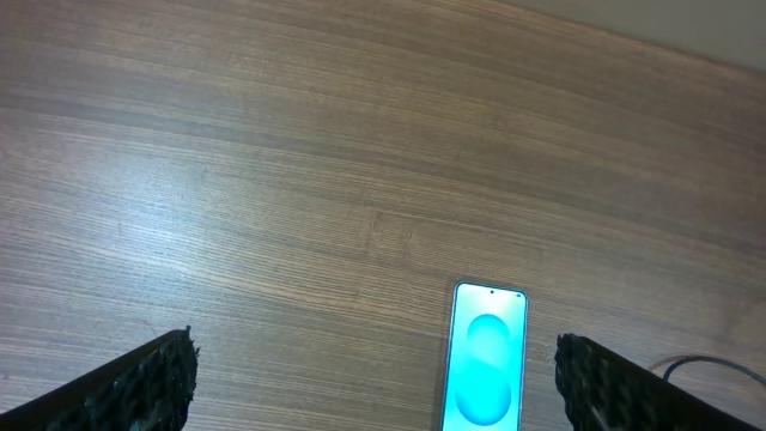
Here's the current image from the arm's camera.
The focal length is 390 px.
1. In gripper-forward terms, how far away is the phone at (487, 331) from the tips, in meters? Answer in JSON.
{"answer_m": 0.202}
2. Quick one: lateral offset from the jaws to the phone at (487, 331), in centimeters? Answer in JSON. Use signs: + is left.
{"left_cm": -9.5}
